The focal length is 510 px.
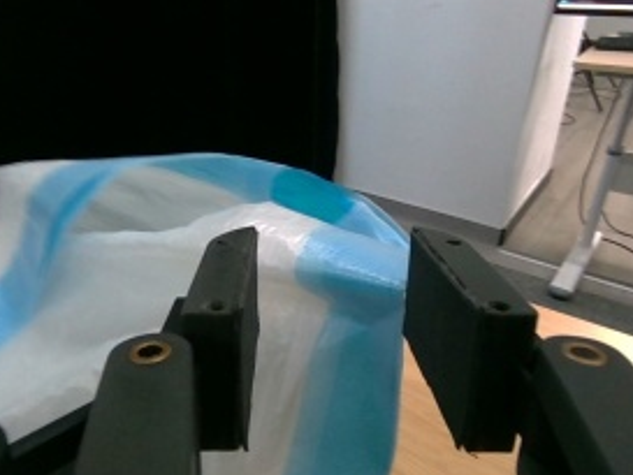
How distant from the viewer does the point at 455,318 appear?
0.08m

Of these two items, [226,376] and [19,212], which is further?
[19,212]

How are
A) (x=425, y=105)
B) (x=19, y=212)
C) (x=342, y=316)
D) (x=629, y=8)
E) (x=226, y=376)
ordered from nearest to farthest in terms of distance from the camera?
(x=226, y=376) → (x=342, y=316) → (x=19, y=212) → (x=629, y=8) → (x=425, y=105)

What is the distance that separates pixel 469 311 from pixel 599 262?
2.03 meters

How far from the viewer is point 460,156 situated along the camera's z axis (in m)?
1.90

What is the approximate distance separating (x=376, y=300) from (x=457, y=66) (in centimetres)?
181.8

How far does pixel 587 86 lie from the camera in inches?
156.80

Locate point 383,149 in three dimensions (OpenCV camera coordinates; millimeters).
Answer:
(269, -357, 2065)

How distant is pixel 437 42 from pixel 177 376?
6.256ft

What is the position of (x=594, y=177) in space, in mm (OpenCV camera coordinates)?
(1357, -295, 2535)

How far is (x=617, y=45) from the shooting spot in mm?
1490

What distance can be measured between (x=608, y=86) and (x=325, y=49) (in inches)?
132.20

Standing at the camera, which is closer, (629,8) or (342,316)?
(342,316)

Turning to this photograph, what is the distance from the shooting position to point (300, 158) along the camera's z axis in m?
1.70

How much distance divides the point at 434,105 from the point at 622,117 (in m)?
0.59

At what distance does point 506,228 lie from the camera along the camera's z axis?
75.97 inches

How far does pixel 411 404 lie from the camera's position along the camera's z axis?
0.45 metres

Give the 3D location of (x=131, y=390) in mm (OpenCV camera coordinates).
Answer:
(-22, 18, 58)

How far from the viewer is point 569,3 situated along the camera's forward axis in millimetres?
1598

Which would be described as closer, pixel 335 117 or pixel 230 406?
pixel 230 406

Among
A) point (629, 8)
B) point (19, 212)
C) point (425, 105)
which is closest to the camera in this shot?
point (19, 212)

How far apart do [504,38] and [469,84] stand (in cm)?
18.1

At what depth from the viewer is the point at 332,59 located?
6.352 ft
